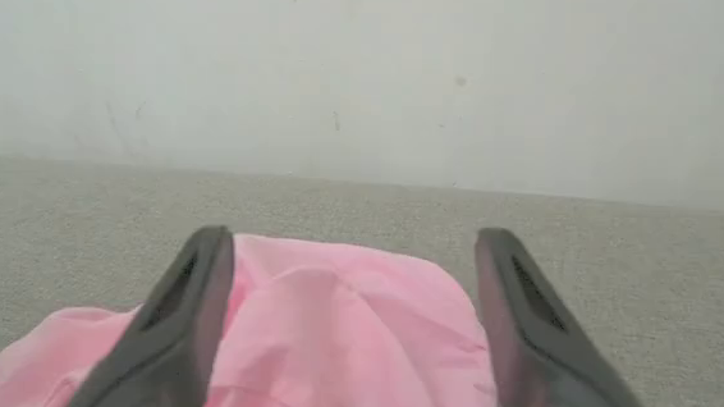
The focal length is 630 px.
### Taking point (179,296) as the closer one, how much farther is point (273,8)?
About 49.4 centimeters

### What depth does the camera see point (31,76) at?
About 69.7 centimeters

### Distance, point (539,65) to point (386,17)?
About 14.2 centimeters

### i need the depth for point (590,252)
About 39.0 centimeters

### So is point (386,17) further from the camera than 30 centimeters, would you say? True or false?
True

